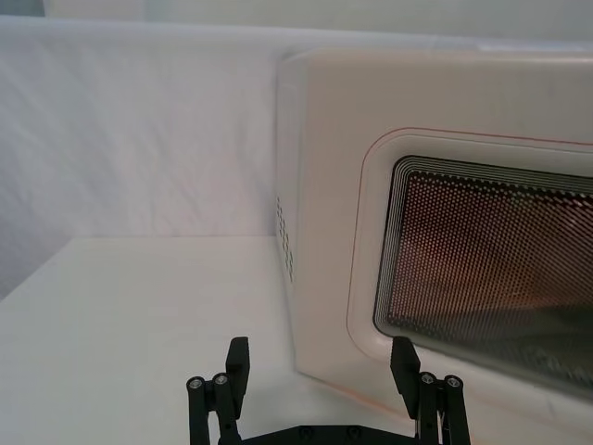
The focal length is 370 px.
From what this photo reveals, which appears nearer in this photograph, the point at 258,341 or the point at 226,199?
the point at 258,341

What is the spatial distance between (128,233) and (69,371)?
27.3 cm

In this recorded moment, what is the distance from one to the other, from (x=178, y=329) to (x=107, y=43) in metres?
0.36

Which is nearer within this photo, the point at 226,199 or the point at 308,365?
the point at 308,365

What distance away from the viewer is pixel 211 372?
12.71 inches

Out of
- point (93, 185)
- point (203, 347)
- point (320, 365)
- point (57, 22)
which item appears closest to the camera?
point (320, 365)

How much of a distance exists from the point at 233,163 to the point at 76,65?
0.23 meters

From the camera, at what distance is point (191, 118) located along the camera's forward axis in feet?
1.62

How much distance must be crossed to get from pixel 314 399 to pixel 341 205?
6.55 inches

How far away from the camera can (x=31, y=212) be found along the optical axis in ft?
1.74

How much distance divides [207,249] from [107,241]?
152mm

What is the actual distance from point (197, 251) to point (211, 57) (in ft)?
0.85

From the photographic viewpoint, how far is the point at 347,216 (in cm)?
24.0

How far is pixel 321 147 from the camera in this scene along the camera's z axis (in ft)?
0.72

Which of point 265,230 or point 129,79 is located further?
point 265,230

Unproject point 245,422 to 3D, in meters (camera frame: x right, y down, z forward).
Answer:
(-0.042, 0.152, 0.278)

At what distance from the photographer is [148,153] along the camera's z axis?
1.673 ft

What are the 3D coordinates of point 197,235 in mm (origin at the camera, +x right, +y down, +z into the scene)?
(-156, 19, 565)

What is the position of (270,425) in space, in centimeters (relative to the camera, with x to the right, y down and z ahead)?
(-2.2, 15.3, 27.6)

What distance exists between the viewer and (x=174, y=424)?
0.27 meters

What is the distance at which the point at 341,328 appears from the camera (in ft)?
0.89

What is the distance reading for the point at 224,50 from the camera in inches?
18.22

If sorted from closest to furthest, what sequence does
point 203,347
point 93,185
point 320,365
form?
1. point 320,365
2. point 203,347
3. point 93,185
